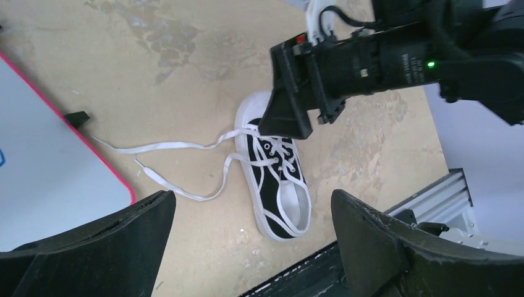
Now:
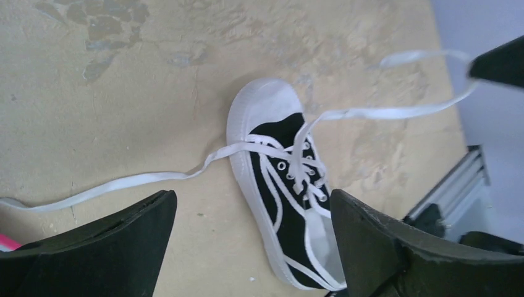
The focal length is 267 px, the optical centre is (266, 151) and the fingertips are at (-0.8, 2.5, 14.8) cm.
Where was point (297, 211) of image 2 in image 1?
[274, 177]
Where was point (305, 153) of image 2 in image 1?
[284, 140]
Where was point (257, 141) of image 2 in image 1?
[252, 128]
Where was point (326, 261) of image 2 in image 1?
[290, 212]
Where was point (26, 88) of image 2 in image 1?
[125, 84]
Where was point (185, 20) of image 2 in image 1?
[216, 52]
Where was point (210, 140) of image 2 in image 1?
[224, 127]
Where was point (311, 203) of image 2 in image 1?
[284, 173]
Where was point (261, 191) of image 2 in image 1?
[252, 162]
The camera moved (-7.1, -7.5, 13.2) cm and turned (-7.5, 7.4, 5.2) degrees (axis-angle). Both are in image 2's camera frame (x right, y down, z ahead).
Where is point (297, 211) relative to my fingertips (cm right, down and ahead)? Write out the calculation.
Match in image 1: (274, 177)
Lens distortion: small
Without the rotation = (274, 177) rotated by (7.5, -7.4, -5.2) degrees = (240, 143)
Parallax in y = 143 - 211 = -68 px
Pixels from centre = 143 - 151 = -8 px
Depth = (focal length * move down - pixels from centre * move ahead) / parallax = (267 * (-7.5) - (-8) * 13.2) / (-68) = (-2002.5 - (-105.6)) / (-68) = -1896.9 / (-68) = 27.9 cm
Right of the camera: about 3.3 cm
Down from the camera: about 6.4 cm
Offset = (right, down, depth) - fingertips = (3.3, 6.4, 27.9) - (-0.8, 2.5, 14.8) = (4.1, 3.9, 13.1) cm
Between the fingers? no
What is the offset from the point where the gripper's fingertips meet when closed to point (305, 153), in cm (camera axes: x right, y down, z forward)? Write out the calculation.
Match in image 1: (284, 140)
Lens distortion: small
Without the rotation = (284, 140) rotated by (7.5, -7.4, -5.2) degrees = (247, 105)
Parallax in x = 247 - 305 = -58 px
Pixels from centre = 247 - 266 = -19 px
Depth = (focal length * move right - pixels from centre * move ahead) / parallax = (267 * (-7.1) - (-19) * 13.2) / (-58) = (-1895.7 - (-250.8)) / (-58) = -1644.9 / (-58) = 28.4 cm
Right of the camera = (x - centre x) * depth / focal length = (305 - 266) * 28.4 / 267 = 4.1 cm
Down from the camera = (y - centre y) * depth / focal length = (153 - 151) * 28.4 / 267 = 0.2 cm
Offset = (right, down, depth) - fingertips = (4.1, 0.2, 28.4) - (-0.8, 2.5, 14.8) = (4.9, -2.3, 13.6) cm
Between the fingers? no
